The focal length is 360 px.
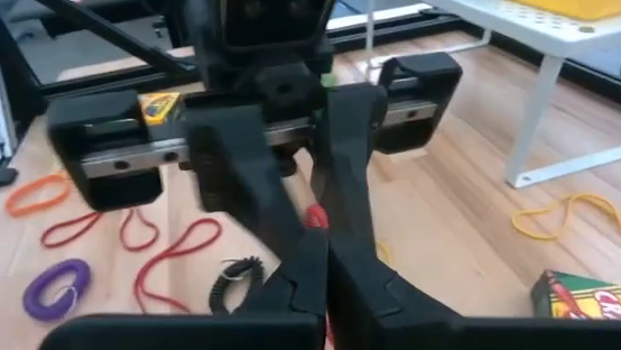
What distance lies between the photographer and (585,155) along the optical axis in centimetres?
37.2

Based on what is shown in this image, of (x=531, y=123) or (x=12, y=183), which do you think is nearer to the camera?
(x=531, y=123)

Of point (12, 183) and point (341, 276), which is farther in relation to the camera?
point (12, 183)

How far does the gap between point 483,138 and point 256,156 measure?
0.34m

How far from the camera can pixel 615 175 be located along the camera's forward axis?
0.35 metres

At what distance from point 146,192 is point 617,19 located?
1.120 ft

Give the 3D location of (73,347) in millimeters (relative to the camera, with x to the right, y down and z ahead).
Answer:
(-22, 16, 33)

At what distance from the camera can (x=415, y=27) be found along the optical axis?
65.2cm

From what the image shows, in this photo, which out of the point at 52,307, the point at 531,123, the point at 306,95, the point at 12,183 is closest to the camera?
the point at 306,95

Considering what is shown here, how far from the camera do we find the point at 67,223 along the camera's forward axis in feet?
1.11

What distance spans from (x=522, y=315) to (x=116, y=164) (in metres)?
0.26

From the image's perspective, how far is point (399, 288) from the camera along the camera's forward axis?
0.07 m

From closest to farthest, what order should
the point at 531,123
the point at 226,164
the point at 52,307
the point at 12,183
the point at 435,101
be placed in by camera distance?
the point at 226,164 < the point at 435,101 < the point at 52,307 < the point at 531,123 < the point at 12,183

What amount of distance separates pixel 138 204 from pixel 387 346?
0.496ft

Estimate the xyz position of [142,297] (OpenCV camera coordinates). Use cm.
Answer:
(-13.0, 9.5, 27.3)

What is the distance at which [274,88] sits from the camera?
0.16 metres

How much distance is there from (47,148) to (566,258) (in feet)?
1.87

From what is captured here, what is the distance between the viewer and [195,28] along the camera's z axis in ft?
0.63

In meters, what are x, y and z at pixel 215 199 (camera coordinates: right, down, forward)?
(-0.043, 0.011, 0.164)

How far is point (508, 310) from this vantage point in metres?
0.25

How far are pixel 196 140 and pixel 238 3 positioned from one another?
56 mm

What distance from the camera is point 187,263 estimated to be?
11.67 inches

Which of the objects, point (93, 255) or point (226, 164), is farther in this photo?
point (93, 255)
